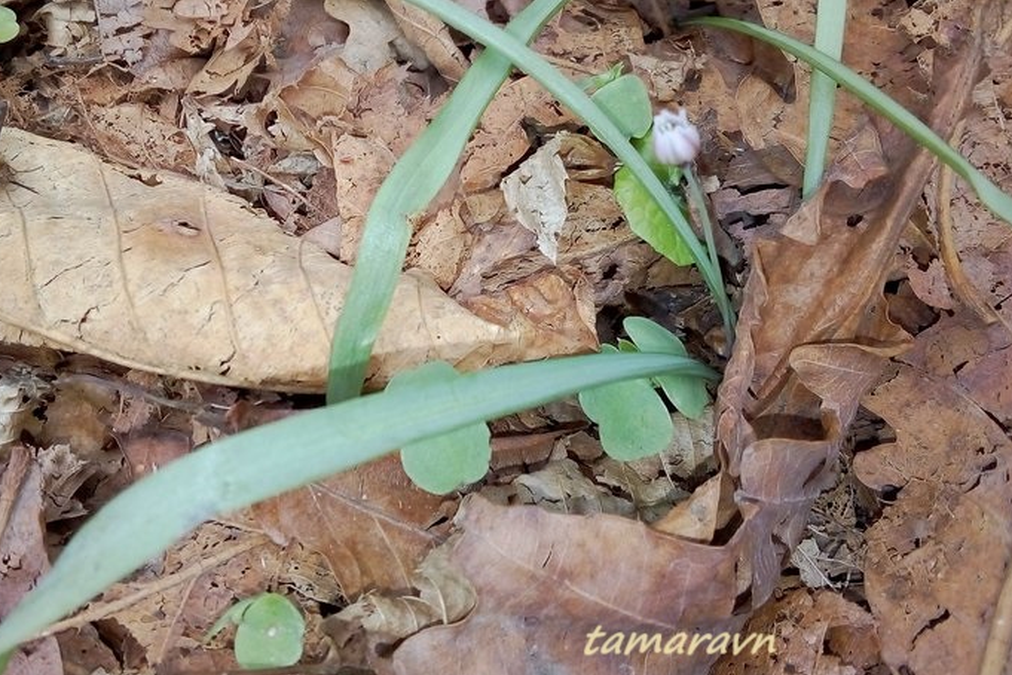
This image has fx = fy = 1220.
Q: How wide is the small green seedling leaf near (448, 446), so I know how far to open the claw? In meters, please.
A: 0.011
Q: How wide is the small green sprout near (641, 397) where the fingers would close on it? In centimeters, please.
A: 1.8
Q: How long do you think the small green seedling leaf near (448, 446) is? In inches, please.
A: 0.6
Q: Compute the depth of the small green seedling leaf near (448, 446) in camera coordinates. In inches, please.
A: 6.1
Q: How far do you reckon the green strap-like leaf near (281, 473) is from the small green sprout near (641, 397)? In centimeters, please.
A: 5.2
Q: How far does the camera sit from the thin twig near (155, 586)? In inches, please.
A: 6.3
